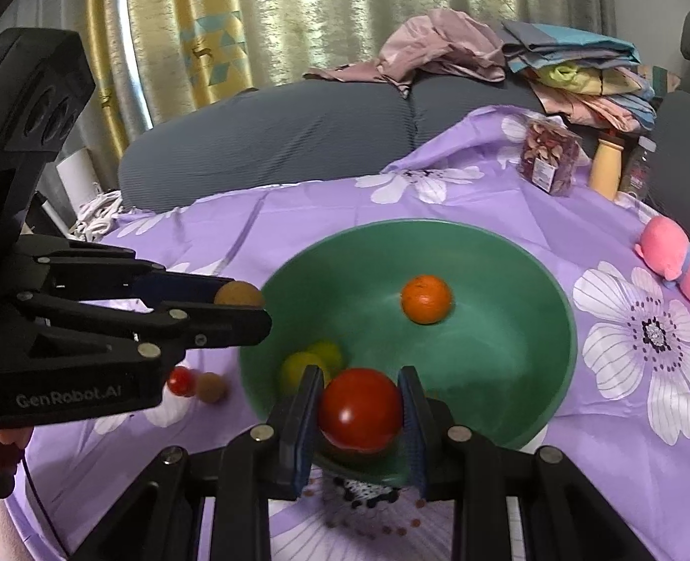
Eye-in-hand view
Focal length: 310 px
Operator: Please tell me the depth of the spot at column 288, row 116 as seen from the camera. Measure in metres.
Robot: That's 0.553 metres.
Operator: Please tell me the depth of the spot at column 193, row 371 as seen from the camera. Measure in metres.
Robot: That's 0.246 metres.
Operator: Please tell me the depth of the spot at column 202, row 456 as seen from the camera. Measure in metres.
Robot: That's 0.069 metres.
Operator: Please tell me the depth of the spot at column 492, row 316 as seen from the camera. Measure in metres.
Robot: That's 0.227 metres.
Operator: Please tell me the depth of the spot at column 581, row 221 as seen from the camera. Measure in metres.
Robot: That's 0.362 metres.
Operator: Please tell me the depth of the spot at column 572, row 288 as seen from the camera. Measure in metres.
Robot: That's 0.245 metres.
